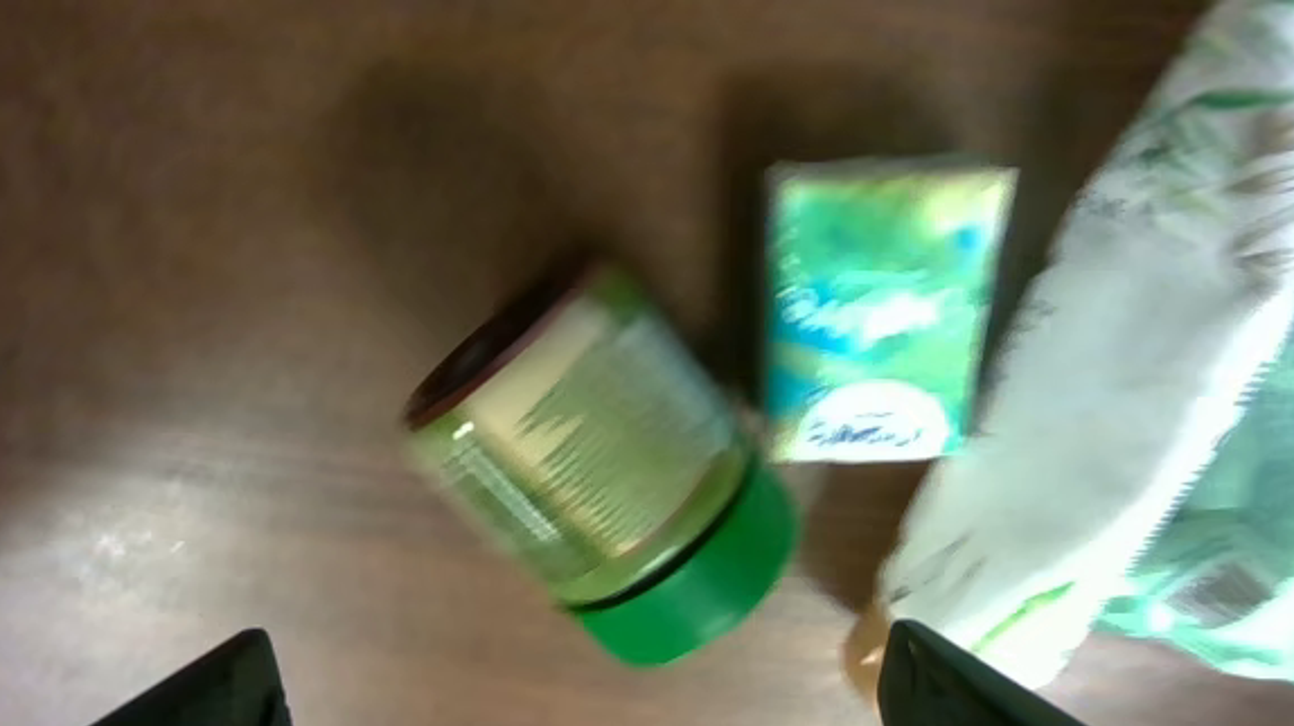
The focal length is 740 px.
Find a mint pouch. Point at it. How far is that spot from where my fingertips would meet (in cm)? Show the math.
Where the fingertips would meet: pixel (579, 667), depth ≈ 9.5 cm
Mint pouch: pixel (887, 226), depth ≈ 16.3 cm
Ahead = object depth − fingertip depth = 16.3 − 9.5 = 6.8 cm
Right of the fingertips ≈ 6.8 cm
Down from the fingertips ≈ -7.4 cm
Straight-line distance = √(ahead² + right² + down²) = √(6.8² + 6.8² + (-7.4)²) = 12.1 cm
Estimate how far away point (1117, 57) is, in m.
0.174
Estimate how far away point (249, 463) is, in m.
0.240
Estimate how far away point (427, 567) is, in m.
0.250
